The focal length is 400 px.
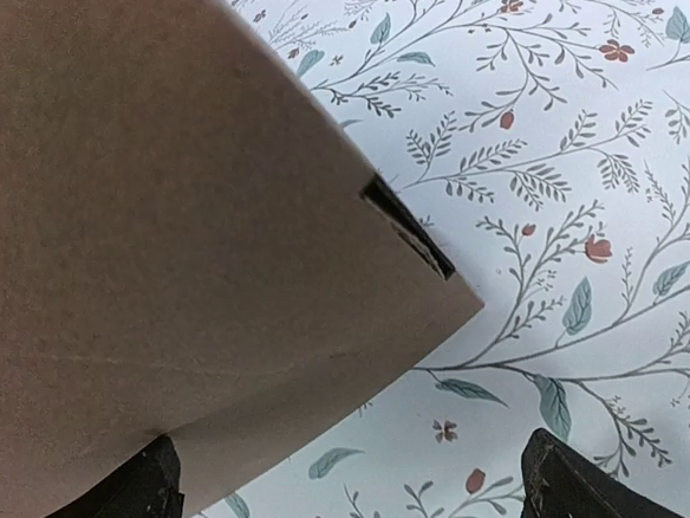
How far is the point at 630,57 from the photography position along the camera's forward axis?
6.22 inches

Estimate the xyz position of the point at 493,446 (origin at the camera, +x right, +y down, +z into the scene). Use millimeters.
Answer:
(60, 76, 144)

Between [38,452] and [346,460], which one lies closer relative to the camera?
[38,452]

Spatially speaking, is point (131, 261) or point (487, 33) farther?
point (487, 33)

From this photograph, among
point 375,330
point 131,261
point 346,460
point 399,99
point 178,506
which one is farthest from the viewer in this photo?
point 399,99

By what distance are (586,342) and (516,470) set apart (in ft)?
0.190

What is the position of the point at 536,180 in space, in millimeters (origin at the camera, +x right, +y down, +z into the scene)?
(88, -36, 168)

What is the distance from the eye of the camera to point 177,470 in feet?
0.308

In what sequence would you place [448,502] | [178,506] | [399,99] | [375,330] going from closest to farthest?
1. [178,506]
2. [375,330]
3. [448,502]
4. [399,99]

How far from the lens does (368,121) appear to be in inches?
8.95

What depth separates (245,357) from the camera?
91mm

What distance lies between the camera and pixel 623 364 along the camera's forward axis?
5.05 inches

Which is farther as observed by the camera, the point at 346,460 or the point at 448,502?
the point at 346,460

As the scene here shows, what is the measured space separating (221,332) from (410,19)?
249mm

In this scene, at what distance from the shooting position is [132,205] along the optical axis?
0.165ft

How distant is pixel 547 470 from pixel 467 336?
0.284 ft

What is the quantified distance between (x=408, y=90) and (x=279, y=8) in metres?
0.199

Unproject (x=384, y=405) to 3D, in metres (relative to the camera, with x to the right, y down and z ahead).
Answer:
(0.018, 0.065, 0.172)

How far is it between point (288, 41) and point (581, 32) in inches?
8.79

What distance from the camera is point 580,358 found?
0.138 meters

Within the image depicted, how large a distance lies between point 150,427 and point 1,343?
4.9 cm

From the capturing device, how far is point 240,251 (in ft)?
0.223

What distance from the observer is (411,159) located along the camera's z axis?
0.205 meters
